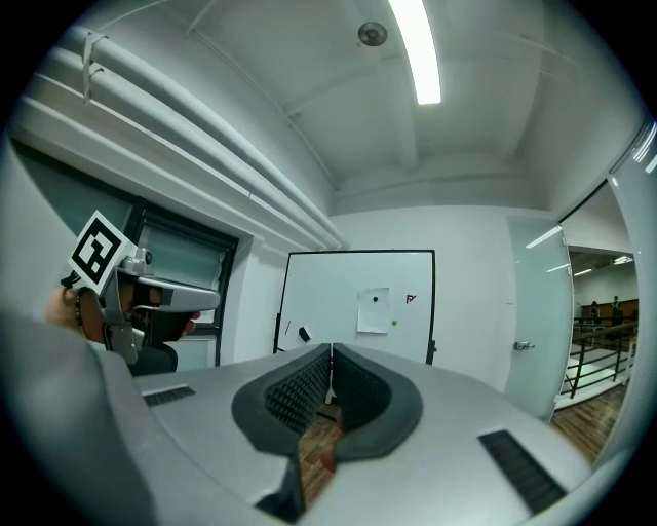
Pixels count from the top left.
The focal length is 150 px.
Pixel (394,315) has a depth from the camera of 93.4 cm.
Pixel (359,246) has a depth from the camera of 191.8 cm.
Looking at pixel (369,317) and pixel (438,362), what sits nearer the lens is pixel (369,317).
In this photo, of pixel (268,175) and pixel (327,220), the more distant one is pixel (327,220).
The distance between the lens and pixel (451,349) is 118.0 cm.
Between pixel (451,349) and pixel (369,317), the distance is 105.7 cm.
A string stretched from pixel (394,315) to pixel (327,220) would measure 101.1 cm.
